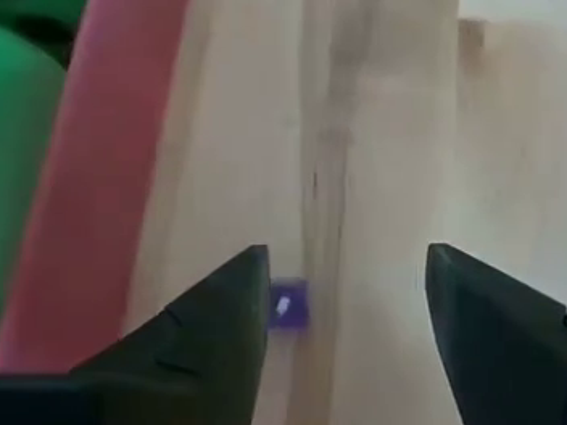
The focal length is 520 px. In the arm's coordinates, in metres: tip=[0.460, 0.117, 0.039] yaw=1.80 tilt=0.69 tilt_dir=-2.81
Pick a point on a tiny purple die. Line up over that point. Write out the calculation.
Tiny purple die: pixel (290, 311)
Spot straight below the gripper: (351, 290)
Offset right in the picture ≈ -0.017 m
Offset up in the picture ≈ -0.007 m
Picture right, in the arm's axes = (cos(yaw), sin(yaw)) = (cos(1.80), sin(1.80)) = (-0.227, 0.974)
Picture up, in the arm's axes = (-sin(yaw), cos(yaw)) = (-0.974, -0.227)
Move = offset right · picture right + offset up · picture up = -0.017 · (-0.227, 0.974) + (-0.007) · (-0.974, -0.227) = (0.011, -0.015) m
Goal = tip + move = (0.460, 0.117) + (0.011, -0.015) = (0.471, 0.102) m
Length of the move = √(0.011² + (-0.015)²) = 0.019 m
Lined up before the move (within 0.02 m)? 0.019 < 0.02, so yes
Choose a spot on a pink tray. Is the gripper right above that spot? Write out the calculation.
Pink tray: pixel (71, 274)
Spot straight below the gripper: (351, 290)
Offset right in the picture ≈ -0.062 m
Offset up in the picture ≈ -0.002 m
Picture right, in the arm's axes = (cos(yaw), sin(yaw)) = (cos(1.80), sin(1.80)) = (-0.227, 0.974)
Picture up, in the arm's axes = (-sin(yaw), cos(yaw)) = (-0.974, -0.227)
Move = offset right · picture right + offset up · picture up = -0.062 · (-0.227, 0.974) + (-0.002) · (-0.974, -0.227) = (0.016, -0.060) m
Goal = tip + move = (0.460, 0.117) + (0.016, -0.060) = (0.476, 0.057) m
Length of the move = √(0.016² + (-0.060)²) = 0.062 m
Lined up (within 0.02 m)? 0.062 ≥ 0.02, so no
